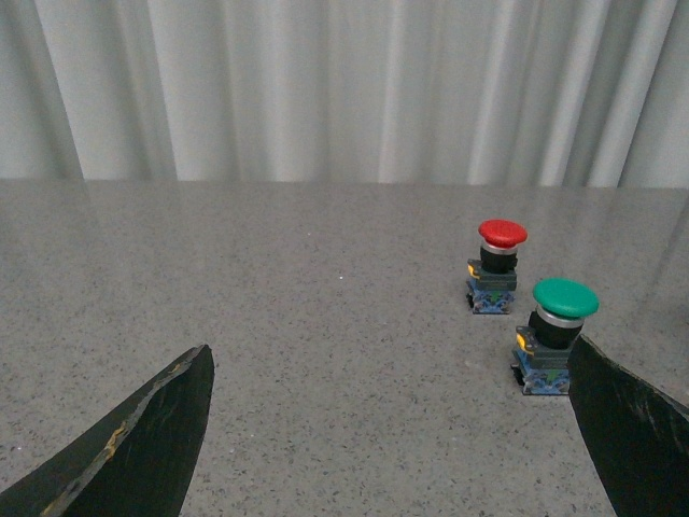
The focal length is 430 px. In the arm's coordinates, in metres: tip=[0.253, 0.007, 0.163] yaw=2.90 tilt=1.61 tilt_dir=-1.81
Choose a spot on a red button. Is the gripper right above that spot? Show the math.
Red button: pixel (506, 234)
Spot straight below the gripper: below the image
Offset right in the image ≈ 0.122 m
Offset up in the image ≈ 0.234 m
Image right, in the arm's axes = (cos(yaw), sin(yaw)) = (cos(2.90), sin(2.90)) = (-0.971, 0.239)
Image up, in the arm's axes = (-sin(yaw), cos(yaw)) = (-0.239, -0.971)
Move = offset right × image right + offset up × image up = 0.122 × (-0.971, 0.239) + 0.234 × (-0.239, -0.971) = (-0.174, -0.198) m
Target = tip + move = (0.253, 0.007) + (-0.174, -0.198) = (0.079, -0.191) m
Distance to move = √((-0.174)² + (-0.198)²) = 0.264 m
Lined up (within 0.02 m)? 0.264 ≥ 0.02, so no
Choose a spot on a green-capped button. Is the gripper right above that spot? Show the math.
Green-capped button: pixel (563, 296)
Spot straight below the gripper: below the image
Offset right in the image ≈ 0.129 m
Offset up in the image ≈ 0.146 m
Image right, in the arm's axes = (cos(yaw), sin(yaw)) = (cos(2.90), sin(2.90)) = (-0.971, 0.239)
Image up, in the arm's axes = (-sin(yaw), cos(yaw)) = (-0.239, -0.971)
Move = offset right × image right + offset up × image up = 0.129 × (-0.971, 0.239) + 0.146 × (-0.239, -0.971) = (-0.160, -0.111) m
Target = tip + move = (0.253, 0.007) + (-0.160, -0.111) = (0.093, -0.104) m
Distance to move = √((-0.160)² + (-0.111)²) = 0.195 m
Lined up (within 0.02 m)? 0.195 ≥ 0.02, so no
